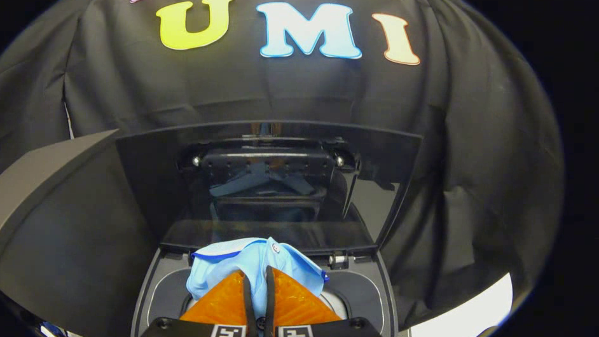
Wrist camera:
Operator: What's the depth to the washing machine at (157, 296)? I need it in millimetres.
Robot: About 192 millimetres.
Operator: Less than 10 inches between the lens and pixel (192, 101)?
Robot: No
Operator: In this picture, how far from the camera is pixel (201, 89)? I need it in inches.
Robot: It's about 26.0 inches away.
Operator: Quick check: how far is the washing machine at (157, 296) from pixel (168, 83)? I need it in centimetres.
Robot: Roughly 78.5 centimetres.
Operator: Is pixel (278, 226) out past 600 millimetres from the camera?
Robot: No
